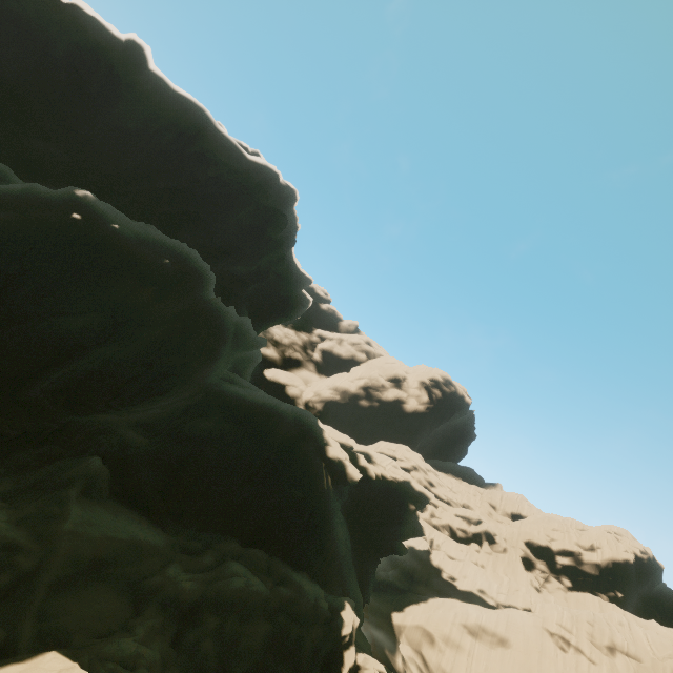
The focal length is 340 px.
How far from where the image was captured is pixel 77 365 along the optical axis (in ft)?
55.5

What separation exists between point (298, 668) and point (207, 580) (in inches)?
222

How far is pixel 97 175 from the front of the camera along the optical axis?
103 feet

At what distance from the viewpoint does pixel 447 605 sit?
3947 centimetres

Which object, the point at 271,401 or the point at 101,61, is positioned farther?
the point at 101,61

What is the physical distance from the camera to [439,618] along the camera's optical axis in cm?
3556

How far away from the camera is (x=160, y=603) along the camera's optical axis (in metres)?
13.6

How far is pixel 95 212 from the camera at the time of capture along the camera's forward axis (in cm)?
1688

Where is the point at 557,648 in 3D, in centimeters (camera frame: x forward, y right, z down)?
(3253, 2140, 3014)

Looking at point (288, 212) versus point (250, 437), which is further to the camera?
point (288, 212)

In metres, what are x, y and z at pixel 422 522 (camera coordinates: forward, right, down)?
(52.31, 13.32, 28.85)

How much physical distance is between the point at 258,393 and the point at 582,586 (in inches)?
2047

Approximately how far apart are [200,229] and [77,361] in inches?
871

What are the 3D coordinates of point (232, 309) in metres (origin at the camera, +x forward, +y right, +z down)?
(24.45, -7.53, -1.95)

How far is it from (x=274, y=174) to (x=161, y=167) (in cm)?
1361

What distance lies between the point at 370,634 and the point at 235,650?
34932 mm

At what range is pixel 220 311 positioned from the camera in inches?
892

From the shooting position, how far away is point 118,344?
1867cm

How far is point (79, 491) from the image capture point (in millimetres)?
14570

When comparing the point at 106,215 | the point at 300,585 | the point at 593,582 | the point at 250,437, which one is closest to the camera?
the point at 106,215

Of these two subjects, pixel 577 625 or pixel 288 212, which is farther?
pixel 288 212

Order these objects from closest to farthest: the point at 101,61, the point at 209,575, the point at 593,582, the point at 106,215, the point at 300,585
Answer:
the point at 209,575, the point at 106,215, the point at 300,585, the point at 101,61, the point at 593,582

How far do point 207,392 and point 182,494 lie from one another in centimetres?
667
